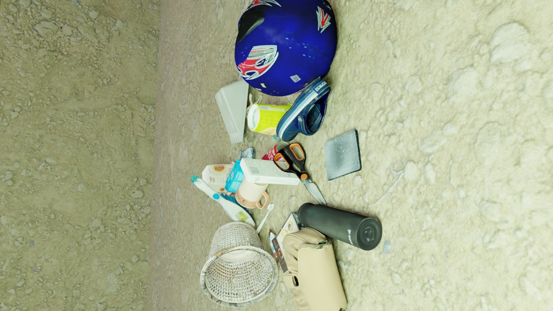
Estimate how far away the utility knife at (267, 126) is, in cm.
131.4
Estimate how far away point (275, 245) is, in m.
1.171
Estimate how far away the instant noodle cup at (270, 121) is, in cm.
117.4
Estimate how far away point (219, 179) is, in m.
1.447
